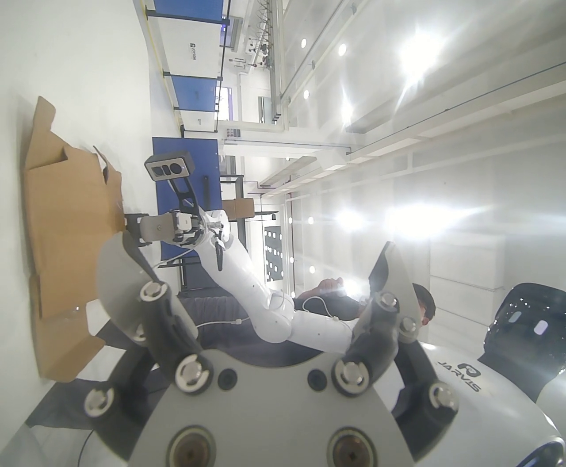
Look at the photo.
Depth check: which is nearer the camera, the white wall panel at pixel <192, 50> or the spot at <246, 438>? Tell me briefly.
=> Closer: the spot at <246, 438>
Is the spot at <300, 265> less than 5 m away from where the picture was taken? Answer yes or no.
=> no
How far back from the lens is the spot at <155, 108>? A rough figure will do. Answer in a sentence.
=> Its depth is about 3.4 m.
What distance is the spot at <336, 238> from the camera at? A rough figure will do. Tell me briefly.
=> Estimated at 6.6 m.
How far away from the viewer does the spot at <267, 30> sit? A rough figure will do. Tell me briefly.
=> Roughly 5.3 m.
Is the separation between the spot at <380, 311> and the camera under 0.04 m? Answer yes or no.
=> no
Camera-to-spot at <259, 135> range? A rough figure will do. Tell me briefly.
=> 6.1 m.
